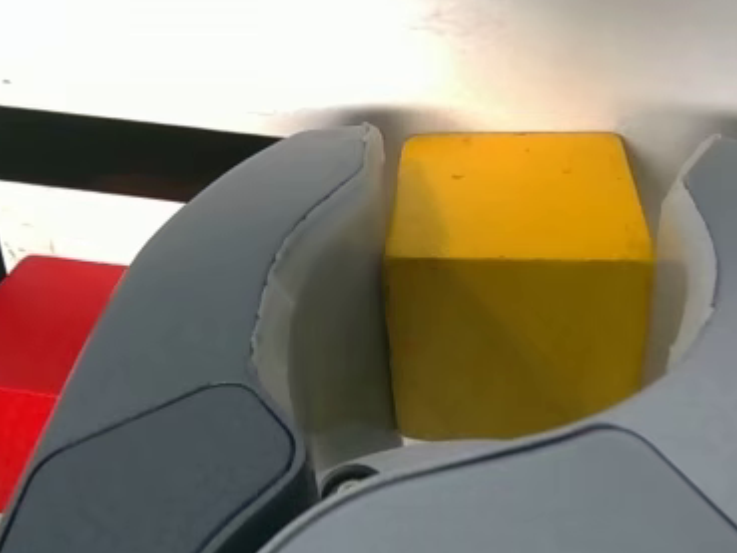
distance from camera to pixel column 612, row 334 (centimetres): 12
distance from camera to pixel column 122, row 474 (centimetres): 7
spatial distance pixel column 436, row 192 to pixel column 566, row 96 (centimetres): 3
estimated depth of pixel column 436, row 192 (centimetres): 13
estimated depth of pixel column 404, row 328 (centimetres): 12
camera-to-pixel column 566, row 96 distance (centimetres): 14
distance from pixel column 612, row 334 to pixel column 404, row 328 (centimetres): 3
